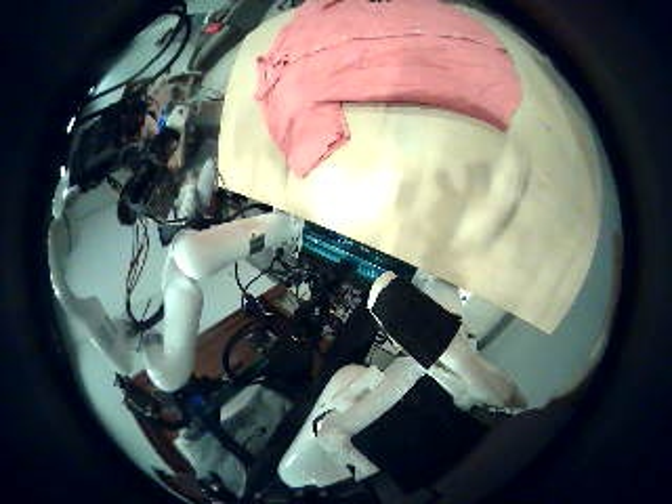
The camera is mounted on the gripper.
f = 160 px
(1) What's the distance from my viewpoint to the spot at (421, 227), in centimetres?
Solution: Around 25.6 centimetres.
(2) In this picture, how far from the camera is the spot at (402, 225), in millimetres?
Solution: Around 274 millimetres.
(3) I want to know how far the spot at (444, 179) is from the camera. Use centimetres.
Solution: Around 20.9 centimetres.
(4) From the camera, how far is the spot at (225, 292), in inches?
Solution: Around 62.9 inches.
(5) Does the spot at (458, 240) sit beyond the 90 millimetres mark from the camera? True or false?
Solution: True.
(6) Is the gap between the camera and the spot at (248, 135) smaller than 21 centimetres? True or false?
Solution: False.
